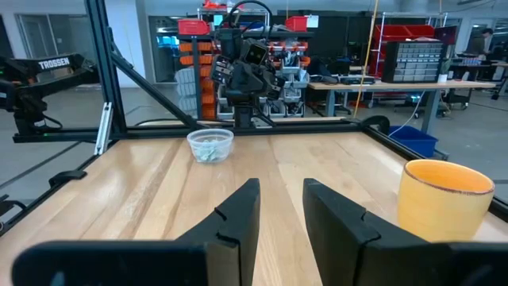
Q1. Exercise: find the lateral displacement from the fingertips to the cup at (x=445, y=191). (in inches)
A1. 7.4 inches right or so.

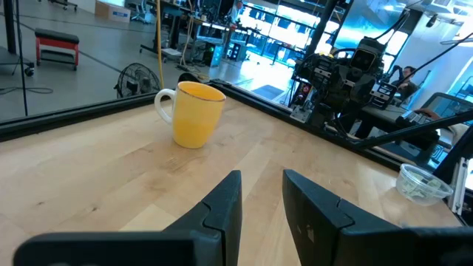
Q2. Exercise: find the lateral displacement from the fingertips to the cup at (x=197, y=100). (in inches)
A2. 3.0 inches left or so.

